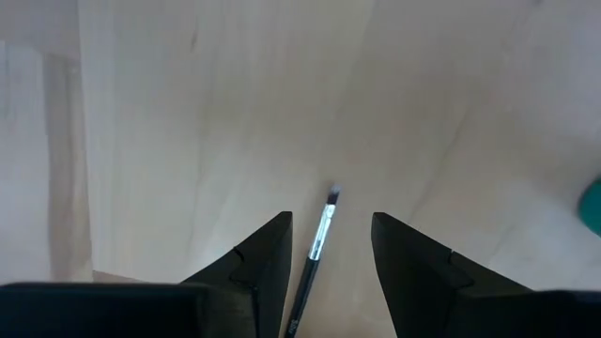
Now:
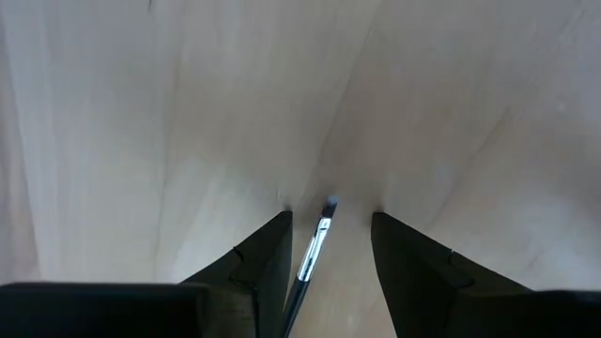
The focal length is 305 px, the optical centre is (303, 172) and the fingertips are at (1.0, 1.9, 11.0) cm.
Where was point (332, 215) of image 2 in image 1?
[335, 202]
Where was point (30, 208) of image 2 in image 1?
[89, 208]
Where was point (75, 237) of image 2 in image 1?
[124, 232]
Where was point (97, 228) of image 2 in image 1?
[142, 223]
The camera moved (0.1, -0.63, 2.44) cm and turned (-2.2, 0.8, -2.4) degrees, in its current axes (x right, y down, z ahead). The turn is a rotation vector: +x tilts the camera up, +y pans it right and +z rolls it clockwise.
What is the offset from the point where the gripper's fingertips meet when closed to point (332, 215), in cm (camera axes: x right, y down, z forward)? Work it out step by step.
In image 1: (335, 202)
Lens distortion: small
Without the rotation = (335, 202) rotated by (2.2, -0.8, 2.4) degrees = (330, 191)
Parallax in y = 191 - 215 = -24 px
Pixels from centre = 191 - 172 = 19 px
Depth = (focal length * move down - pixels from centre * move ahead) / parallax = (305 * (-0.63) - 19 * 2.44) / (-24) = (-192.15 - 46.36) / (-24) = -238.51 / (-24) = 9.9 cm
Right of the camera = (x - centre x) * depth / focal length = (332 - 303) * 9.9 / 305 = 0.9 cm
Down from the camera = (y - centre y) * depth / focal length = (215 - 172) * 9.9 / 305 = 1.4 cm
From the fingertips = (right, down, depth) - fingertips = (0.9, 1.4, 9.9) - (1.0, 1.9, 11.0) = (-0.1, -0.5, -1.1) cm
Between the fingers? yes
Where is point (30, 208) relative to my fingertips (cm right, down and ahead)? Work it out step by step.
In image 1: (89, 208)
Lens distortion: small
Without the rotation = (89, 208) rotated by (2.2, -0.8, 2.4) degrees = (82, 187)
Parallax in x = 82 - 30 = 52 px
Pixels from centre = 82 - 303 = -221 px
Depth = (focal length * move right - pixels from centre * move ahead) / parallax = (305 * 0.1 - (-221) * 2.44) / 52 = (30.5 - (-539.24)) / 52 = 569.74 / 52 = 11.0 cm
Right of the camera ≈ -10.0 cm
Down from the camera ≈ 1.3 cm
From the fingertips = (right, down, depth) - fingertips = (-10.0, 1.3, 11.0) - (1.0, 1.9, 11.0) = (-11.0, -0.6, 0.0) cm
Between the fingers? no
